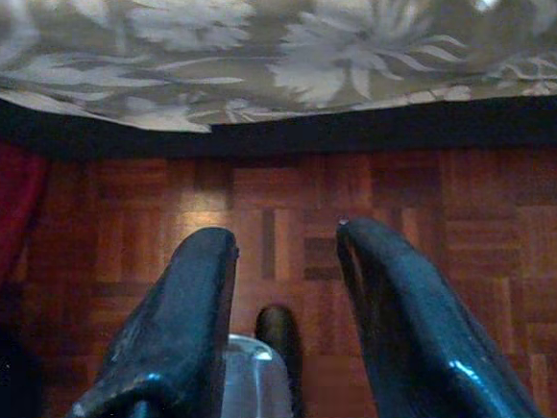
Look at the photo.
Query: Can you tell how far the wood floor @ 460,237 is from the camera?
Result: That's 69.9 cm.
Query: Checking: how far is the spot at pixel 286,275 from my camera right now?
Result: That's 69.8 cm.
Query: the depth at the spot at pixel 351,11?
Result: It's roughly 36.3 cm from the lens.
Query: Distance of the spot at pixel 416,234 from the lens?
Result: Maybe 70.2 cm.
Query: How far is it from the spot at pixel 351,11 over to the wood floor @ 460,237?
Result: Roughly 49.1 cm.
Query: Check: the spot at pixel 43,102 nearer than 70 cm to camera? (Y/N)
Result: Y.
